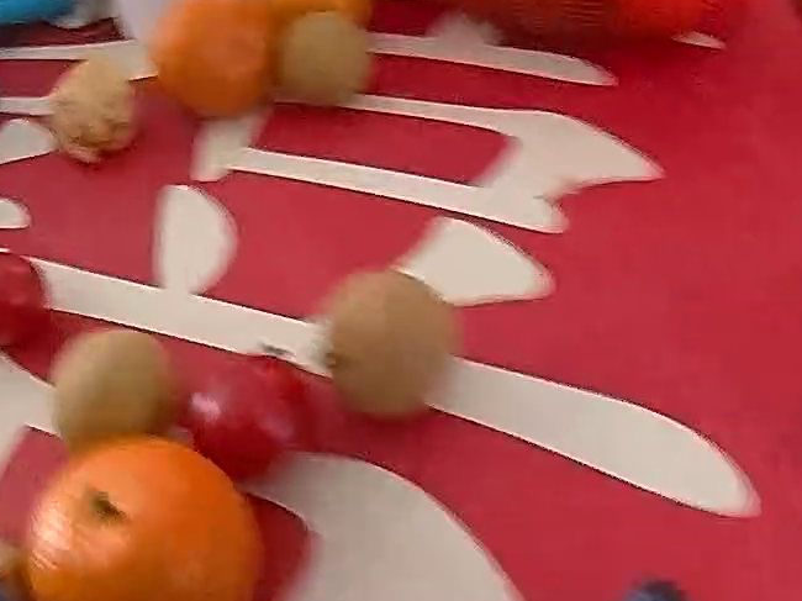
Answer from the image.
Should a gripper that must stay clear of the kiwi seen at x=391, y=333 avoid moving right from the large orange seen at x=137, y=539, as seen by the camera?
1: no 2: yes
2
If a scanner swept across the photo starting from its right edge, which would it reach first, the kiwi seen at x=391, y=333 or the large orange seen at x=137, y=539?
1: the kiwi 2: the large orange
1
